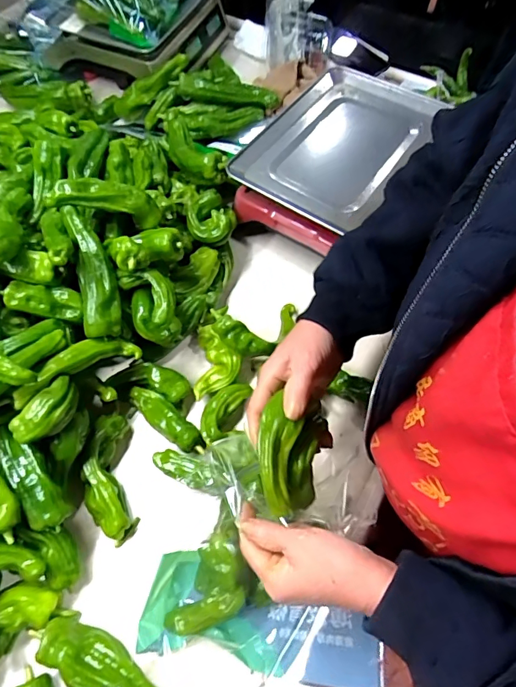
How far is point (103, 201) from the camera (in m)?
0.522
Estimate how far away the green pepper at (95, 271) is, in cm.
51.6
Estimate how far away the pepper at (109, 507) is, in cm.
50.5
